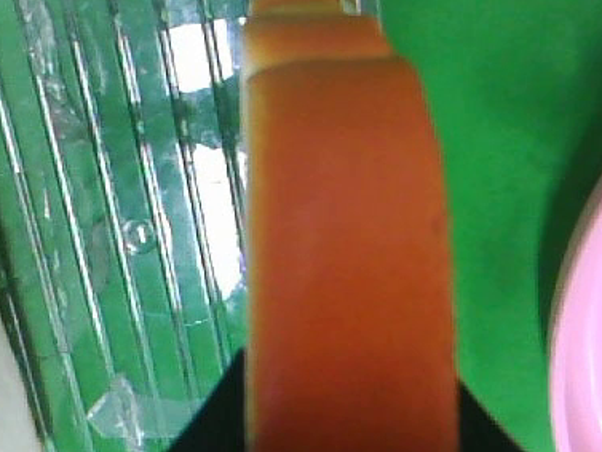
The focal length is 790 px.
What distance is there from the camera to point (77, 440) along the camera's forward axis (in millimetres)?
234

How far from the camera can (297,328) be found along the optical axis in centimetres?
7.1

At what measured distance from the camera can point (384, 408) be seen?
2.84 inches

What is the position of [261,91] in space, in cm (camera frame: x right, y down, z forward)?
(-0.4, -1.3, 7.7)

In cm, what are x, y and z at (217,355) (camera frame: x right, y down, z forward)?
(-2.3, 3.6, 22.5)

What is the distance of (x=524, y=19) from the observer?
0.194m

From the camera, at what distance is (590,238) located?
7.29 inches

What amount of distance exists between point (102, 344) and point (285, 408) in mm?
163

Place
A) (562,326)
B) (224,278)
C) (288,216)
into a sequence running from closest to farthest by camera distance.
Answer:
(288,216) < (562,326) < (224,278)

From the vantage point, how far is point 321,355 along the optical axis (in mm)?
71

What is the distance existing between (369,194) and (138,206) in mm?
149

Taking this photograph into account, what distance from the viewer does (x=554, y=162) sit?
0.674ft

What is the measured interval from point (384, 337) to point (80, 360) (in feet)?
0.562

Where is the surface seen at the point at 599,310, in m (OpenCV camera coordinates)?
(0.078, 0.022, 0.204)

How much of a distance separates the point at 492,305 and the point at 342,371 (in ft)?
0.513

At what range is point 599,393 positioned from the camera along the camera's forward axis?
0.693 feet

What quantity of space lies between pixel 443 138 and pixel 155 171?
2.99 inches

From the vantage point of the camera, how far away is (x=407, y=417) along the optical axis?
73mm

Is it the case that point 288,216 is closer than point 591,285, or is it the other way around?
point 288,216

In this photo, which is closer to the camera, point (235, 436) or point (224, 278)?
point (235, 436)

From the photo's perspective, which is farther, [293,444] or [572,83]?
[572,83]

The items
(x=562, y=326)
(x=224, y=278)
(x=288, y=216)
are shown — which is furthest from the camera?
(x=224, y=278)
